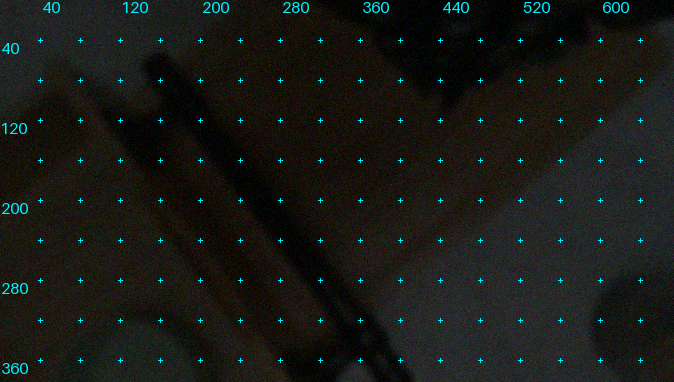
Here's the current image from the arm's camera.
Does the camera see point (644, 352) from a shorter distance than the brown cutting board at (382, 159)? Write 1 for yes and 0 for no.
1
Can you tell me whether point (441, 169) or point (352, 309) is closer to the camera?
Point (352, 309).
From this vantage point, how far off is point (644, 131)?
44.4 cm.
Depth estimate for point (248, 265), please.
43.0 cm.
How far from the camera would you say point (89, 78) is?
40.5 cm.
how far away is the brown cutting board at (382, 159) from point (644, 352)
24.7 cm.
